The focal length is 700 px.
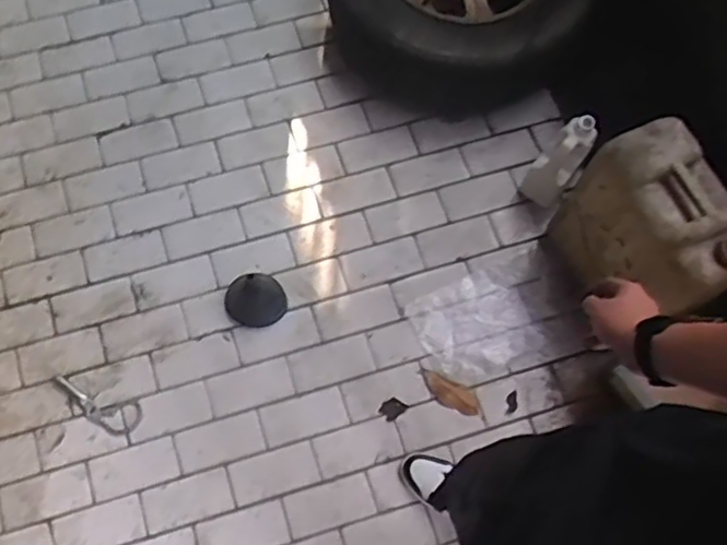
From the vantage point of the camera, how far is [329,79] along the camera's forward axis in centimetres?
202.2

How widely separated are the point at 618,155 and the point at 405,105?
72.4cm

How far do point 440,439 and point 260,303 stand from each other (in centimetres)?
53.3

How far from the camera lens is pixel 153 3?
2038mm

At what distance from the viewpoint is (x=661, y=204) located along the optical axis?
4.894 feet

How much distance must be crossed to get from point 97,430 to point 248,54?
1128 mm

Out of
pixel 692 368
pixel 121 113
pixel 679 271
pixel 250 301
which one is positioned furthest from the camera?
pixel 121 113

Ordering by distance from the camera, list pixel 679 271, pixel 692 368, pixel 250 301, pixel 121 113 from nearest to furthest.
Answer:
1. pixel 692 368
2. pixel 679 271
3. pixel 250 301
4. pixel 121 113

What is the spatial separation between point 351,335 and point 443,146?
62.4 centimetres

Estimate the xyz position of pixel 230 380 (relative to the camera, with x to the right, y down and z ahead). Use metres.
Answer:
(-0.324, 0.263, 1.679)

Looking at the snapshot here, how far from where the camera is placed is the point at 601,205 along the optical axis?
1588mm

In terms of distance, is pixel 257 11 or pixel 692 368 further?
pixel 257 11

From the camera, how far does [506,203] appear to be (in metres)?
1.985

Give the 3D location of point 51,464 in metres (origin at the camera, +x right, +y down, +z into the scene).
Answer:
(-0.720, 0.444, 1.569)

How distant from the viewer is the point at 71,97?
1.900 m

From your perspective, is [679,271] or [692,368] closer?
[692,368]

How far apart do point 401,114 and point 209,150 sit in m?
0.568

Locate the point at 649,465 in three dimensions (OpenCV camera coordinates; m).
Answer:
(0.187, 0.127, 0.463)

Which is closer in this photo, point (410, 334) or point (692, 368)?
point (692, 368)

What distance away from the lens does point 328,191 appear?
187.4 cm

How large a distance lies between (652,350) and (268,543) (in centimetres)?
108.3

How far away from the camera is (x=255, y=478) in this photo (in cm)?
158.3

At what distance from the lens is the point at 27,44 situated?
197.3 centimetres
